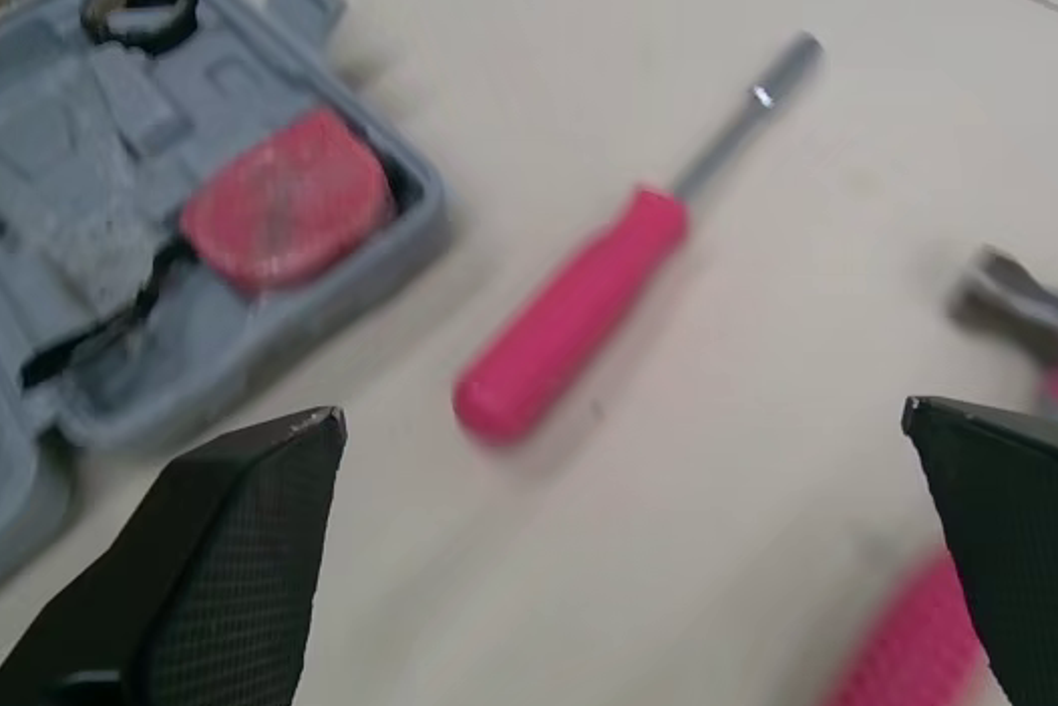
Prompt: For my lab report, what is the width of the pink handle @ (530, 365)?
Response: 2.1 cm.

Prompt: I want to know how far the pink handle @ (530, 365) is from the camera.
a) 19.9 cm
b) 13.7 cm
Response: a) 19.9 cm

